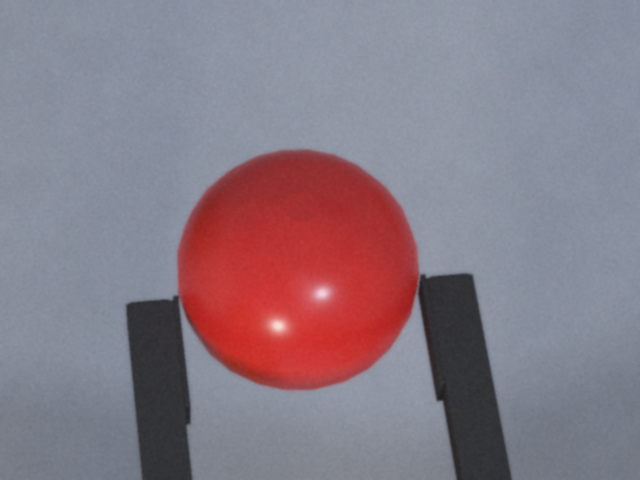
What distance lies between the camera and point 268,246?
68.1 cm

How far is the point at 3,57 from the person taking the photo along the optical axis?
1591mm

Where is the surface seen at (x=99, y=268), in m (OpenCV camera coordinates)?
(-0.140, 0.018, 1.566)

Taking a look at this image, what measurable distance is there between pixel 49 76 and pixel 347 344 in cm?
92.9

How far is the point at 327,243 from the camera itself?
2.235 ft

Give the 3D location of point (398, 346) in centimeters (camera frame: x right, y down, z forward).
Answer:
(5.0, 6.7, 155.7)

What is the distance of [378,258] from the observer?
0.687 m

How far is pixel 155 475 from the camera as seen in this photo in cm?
67.3

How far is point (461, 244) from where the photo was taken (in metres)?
1.569

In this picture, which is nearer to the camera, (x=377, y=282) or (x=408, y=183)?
(x=377, y=282)

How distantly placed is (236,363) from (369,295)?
4.4cm

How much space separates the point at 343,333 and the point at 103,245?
0.896 meters

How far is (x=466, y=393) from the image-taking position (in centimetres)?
69.1

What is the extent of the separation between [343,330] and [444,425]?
2.857 feet

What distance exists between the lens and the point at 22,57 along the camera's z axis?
1.591 m

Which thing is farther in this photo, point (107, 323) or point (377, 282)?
point (107, 323)

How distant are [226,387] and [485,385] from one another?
867mm

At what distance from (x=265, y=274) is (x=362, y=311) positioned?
0.029 meters

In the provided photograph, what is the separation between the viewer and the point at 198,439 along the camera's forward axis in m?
1.546

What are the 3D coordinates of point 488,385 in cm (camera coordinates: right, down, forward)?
(4.7, 4.1, 69.3)
